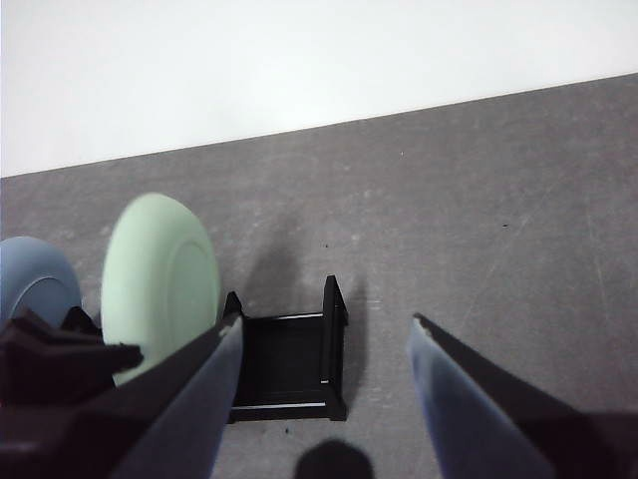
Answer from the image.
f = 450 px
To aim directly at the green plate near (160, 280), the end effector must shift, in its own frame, down.
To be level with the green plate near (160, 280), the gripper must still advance 191 millimeters.
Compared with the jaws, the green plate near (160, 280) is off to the left.
